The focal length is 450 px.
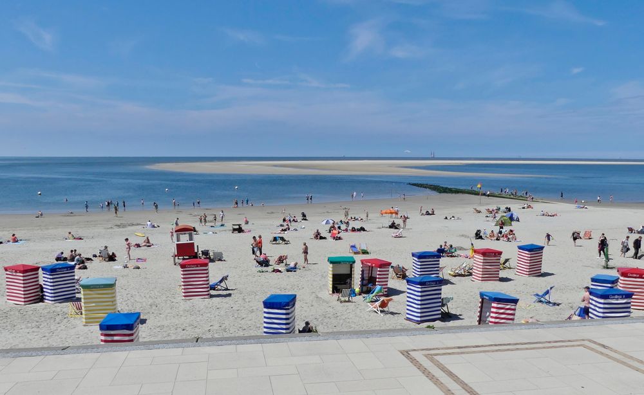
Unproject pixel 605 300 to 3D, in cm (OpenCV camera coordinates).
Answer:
(735, 267, 1164)

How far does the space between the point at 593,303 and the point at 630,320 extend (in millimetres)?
1184

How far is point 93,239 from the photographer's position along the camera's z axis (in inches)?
1113

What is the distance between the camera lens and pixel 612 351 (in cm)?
891

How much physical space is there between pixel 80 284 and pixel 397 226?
23.2 m

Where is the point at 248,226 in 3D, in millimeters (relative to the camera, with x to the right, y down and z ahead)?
(-5505, 2207, 33781)

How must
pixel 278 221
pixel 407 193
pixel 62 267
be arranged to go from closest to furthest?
pixel 62 267, pixel 278 221, pixel 407 193

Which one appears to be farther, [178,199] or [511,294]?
[178,199]

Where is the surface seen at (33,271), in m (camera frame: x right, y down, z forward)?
(-9.51, 2.45, 14.80)

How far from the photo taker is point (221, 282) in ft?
55.9

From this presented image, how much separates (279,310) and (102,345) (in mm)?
3928

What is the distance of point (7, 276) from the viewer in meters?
14.8

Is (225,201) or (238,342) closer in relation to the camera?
(238,342)

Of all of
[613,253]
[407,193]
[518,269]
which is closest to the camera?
[518,269]

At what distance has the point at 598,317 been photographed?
11758mm

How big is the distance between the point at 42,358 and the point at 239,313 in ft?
20.8

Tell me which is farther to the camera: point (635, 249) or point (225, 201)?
point (225, 201)

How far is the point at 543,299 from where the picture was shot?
15.1 metres

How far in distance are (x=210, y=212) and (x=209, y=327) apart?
1280 inches

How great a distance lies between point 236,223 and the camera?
36562 mm

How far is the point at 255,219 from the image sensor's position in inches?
1523

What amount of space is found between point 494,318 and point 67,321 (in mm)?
12227

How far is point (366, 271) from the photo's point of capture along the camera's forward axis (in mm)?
16047
